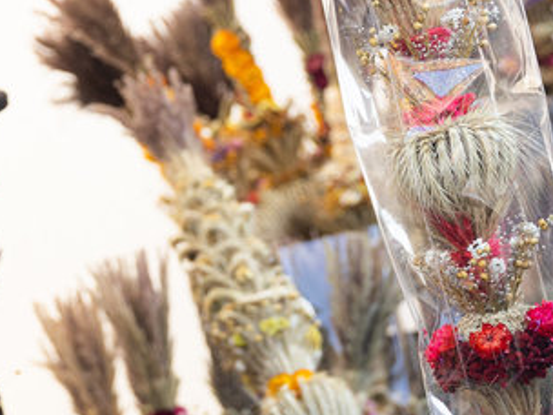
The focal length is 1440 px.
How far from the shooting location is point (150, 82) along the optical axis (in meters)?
2.87

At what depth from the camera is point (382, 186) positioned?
158 cm

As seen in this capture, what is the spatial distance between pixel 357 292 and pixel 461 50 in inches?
47.0

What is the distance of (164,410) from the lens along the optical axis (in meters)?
2.71

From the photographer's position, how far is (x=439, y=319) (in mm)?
1578

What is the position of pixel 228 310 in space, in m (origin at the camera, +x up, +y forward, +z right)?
(-0.17, 2.44, -0.08)

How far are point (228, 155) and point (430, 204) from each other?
1.60 m

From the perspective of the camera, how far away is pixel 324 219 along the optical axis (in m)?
3.08

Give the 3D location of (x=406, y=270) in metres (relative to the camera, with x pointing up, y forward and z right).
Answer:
(-0.07, 1.60, 0.14)

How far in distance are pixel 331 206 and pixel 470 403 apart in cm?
150

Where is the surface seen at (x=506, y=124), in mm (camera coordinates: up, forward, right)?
(90, 1550, 249)

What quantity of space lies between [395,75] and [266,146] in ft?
5.29

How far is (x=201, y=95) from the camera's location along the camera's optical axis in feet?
10.5

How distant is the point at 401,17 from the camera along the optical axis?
154 cm

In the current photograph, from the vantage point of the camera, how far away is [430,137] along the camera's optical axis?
1523 millimetres

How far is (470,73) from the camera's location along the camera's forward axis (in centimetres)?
155

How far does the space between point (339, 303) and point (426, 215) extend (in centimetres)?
118

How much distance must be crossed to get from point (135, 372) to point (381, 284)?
0.50m
